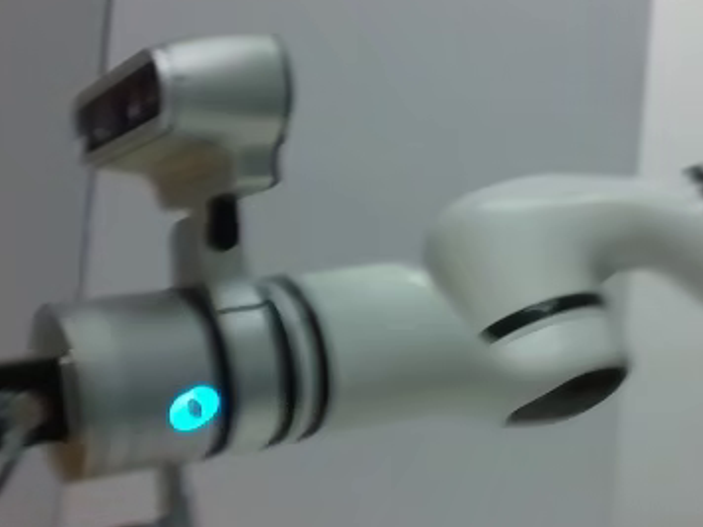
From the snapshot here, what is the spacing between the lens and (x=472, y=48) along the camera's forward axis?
868 millimetres

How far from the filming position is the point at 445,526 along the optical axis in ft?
2.743

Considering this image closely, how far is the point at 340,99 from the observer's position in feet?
2.894

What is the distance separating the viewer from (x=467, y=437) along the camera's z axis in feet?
2.758

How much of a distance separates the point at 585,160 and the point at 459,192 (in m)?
0.089

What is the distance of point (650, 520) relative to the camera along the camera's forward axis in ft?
7.611

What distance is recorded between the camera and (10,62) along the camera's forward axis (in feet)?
2.593

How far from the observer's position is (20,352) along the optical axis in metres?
0.828

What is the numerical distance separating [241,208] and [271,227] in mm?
28

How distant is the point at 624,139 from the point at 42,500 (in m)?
0.488

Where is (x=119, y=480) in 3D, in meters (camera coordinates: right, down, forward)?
(-0.173, 0.162, 0.886)

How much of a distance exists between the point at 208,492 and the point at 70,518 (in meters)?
0.111

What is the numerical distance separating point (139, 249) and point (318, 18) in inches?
8.57

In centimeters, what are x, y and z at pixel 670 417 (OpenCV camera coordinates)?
(60.4, 29.4, 232.9)

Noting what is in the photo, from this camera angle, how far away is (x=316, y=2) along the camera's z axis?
89.0 cm

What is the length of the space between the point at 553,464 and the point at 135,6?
45.8 centimetres

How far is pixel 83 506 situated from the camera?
2.920 ft

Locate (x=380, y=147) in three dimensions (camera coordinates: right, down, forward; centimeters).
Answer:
(2.1, -8.4, 87.4)
